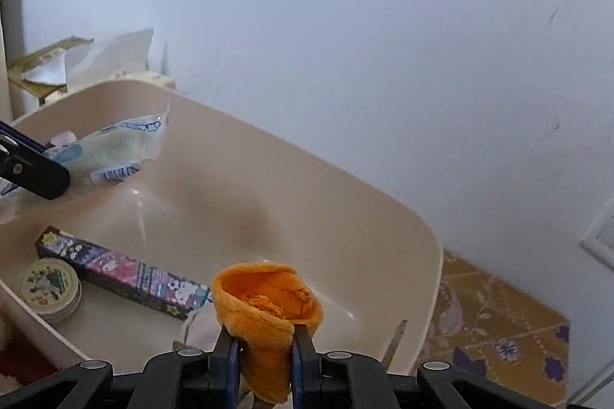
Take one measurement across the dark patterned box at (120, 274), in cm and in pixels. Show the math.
True size: about 3.0 cm
Opposite edges: (114, 292), (128, 256)
Size in pixels = sqrt((128 - 114)^2 + (292 - 256)^2) = 39 px
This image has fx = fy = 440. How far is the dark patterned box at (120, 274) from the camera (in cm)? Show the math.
Distance from the camera = focal length * true size / size in pixels = 440 * 3.0 / 39 = 33.8 cm
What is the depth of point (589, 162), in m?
0.317
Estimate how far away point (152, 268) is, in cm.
32.6
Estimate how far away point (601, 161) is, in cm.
31.1
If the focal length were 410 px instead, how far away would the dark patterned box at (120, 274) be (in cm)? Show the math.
Distance from the camera = focal length * true size / size in pixels = 410 * 3.0 / 39 = 31.5 cm
